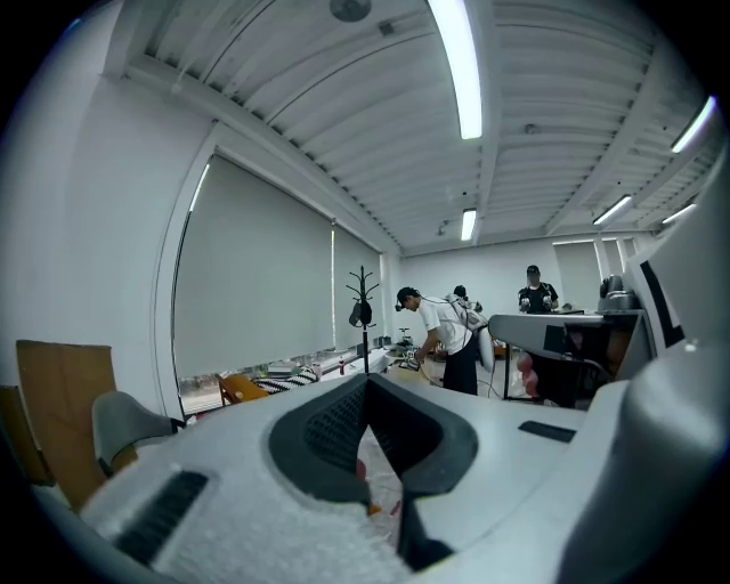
Judging by eye, pixel (497, 227) is 3.19 m from the camera.
The distance from the camera to pixel (306, 165) is 1.59 m.
The distance between the lens and pixel (363, 308) is 1.95 m.
